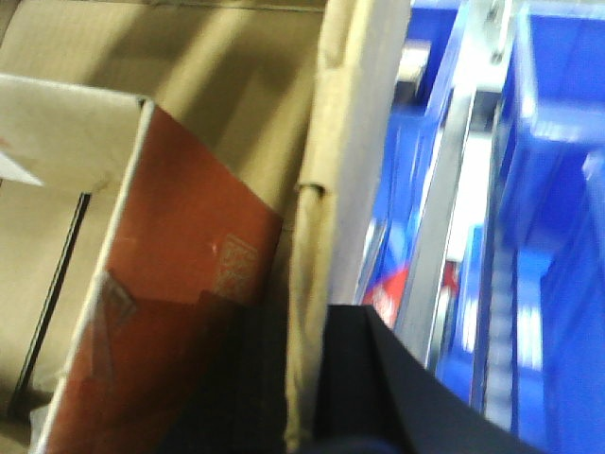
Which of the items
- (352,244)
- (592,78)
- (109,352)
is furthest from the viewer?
(592,78)

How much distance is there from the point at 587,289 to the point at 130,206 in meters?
0.409

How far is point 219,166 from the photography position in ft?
0.440

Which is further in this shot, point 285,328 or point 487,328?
point 487,328

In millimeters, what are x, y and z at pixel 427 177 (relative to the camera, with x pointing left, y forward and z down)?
(-164, 610, -45)

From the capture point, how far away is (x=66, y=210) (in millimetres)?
279

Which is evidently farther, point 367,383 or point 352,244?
point 352,244

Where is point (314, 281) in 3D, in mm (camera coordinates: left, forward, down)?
(-2, 78, 12)

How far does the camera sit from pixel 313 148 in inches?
3.24

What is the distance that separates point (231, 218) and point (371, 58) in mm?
63

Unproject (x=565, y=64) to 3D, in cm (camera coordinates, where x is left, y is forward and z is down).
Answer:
(-42.6, 75.8, -23.8)

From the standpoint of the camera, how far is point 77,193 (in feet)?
0.910

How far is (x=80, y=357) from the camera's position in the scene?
94 millimetres

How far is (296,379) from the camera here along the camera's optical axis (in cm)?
7.7

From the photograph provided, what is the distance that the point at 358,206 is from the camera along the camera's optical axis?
0.145 metres

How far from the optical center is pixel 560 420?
411mm

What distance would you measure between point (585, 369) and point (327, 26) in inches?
15.56

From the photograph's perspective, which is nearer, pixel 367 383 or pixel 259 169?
pixel 367 383

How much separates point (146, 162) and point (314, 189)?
4.8 cm

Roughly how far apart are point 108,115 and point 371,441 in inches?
4.49

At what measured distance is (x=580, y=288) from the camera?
414 millimetres

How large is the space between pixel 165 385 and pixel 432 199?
0.501m

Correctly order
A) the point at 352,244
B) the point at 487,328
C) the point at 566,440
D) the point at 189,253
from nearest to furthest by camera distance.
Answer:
1. the point at 189,253
2. the point at 352,244
3. the point at 566,440
4. the point at 487,328
